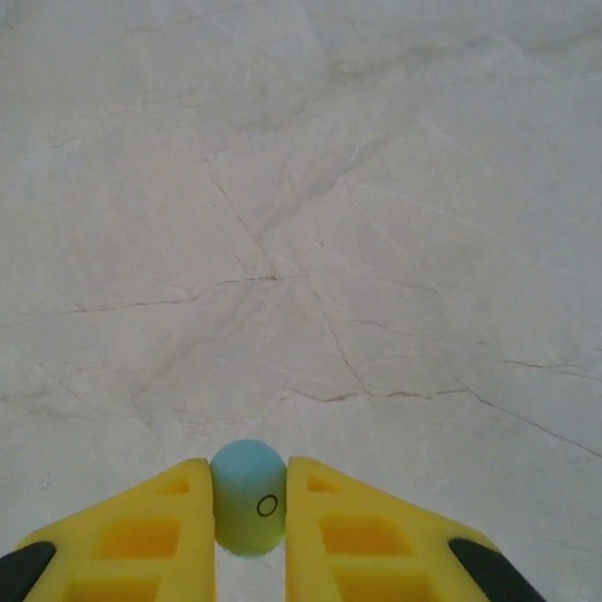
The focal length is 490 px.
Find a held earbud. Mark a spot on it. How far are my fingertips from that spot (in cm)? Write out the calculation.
Where the fingertips would meet: pixel (249, 488), depth ~ 9.3 cm
Held earbud: pixel (247, 491), depth ~ 8.3 cm
Forward = object depth - fingertip depth = 8.3 - 9.3 = -1.0 cm
Right of the fingertips ~ 0.0 cm
Down from the fingertips ~ -0.3 cm
Straight-line distance = sqrt(forward**2 + right**2 + down**2) = sqrt((-1.0)**2 + 0.0**2 + (-0.3)**2) = 1.0 cm
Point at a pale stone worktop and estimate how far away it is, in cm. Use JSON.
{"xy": [348, 251], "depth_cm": 18.8}
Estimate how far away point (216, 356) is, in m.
0.211
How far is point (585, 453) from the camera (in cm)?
16.2
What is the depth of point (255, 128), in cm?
19.9
